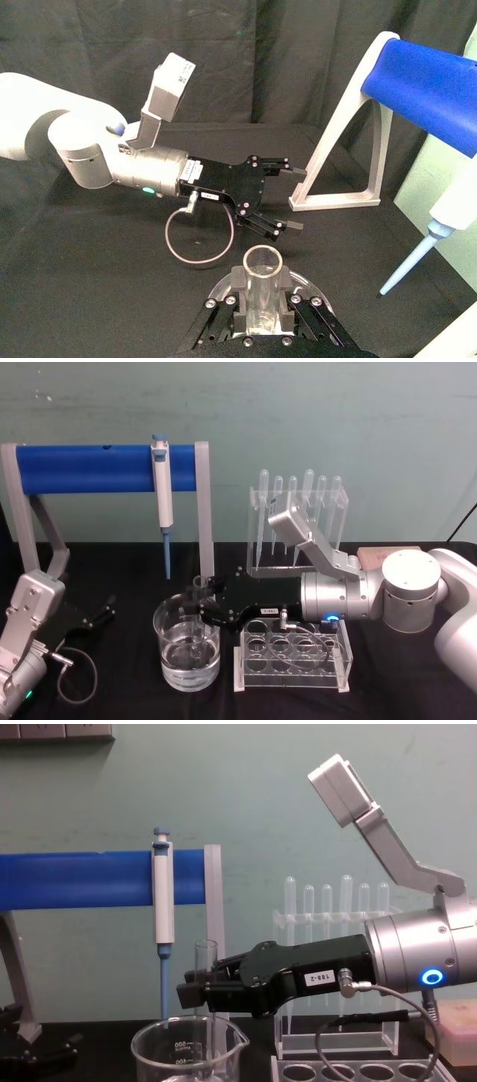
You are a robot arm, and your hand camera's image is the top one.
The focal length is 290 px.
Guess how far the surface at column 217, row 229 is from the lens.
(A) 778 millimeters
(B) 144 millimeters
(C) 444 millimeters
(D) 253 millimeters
C
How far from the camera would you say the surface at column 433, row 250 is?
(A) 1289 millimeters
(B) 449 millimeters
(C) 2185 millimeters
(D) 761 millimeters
B
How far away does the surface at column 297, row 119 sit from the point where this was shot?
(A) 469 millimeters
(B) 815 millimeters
B
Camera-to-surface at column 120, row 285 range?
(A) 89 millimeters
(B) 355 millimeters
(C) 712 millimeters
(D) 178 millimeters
B
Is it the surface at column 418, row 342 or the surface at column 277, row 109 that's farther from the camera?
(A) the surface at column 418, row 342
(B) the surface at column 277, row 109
B
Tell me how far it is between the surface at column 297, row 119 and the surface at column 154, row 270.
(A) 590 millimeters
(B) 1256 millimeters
A
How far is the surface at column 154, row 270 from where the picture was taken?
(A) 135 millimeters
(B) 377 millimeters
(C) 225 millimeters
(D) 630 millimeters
B
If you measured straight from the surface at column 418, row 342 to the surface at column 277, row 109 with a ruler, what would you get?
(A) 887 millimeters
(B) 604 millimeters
B
